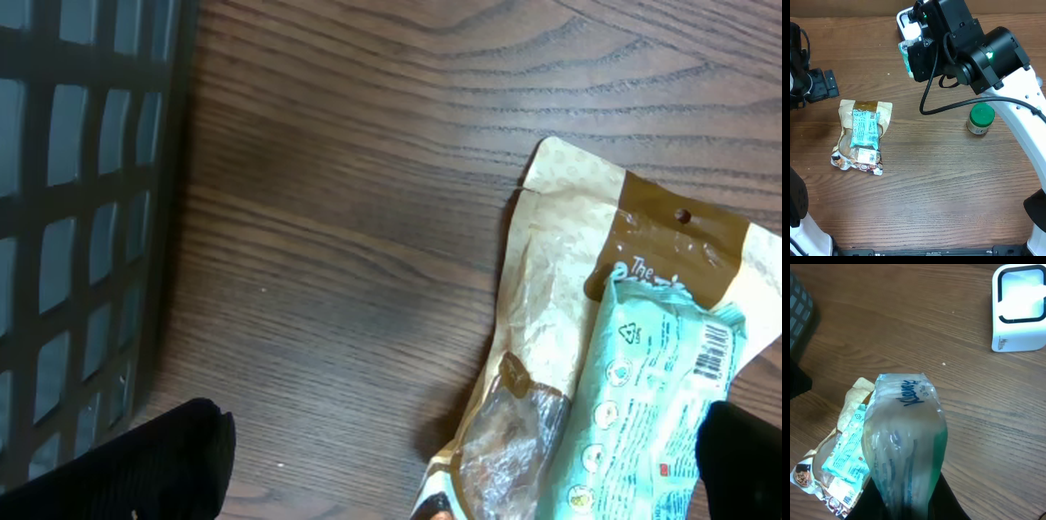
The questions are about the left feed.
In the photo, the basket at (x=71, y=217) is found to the left of the gripper.
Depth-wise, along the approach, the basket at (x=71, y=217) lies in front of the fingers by 5.4 centimeters.
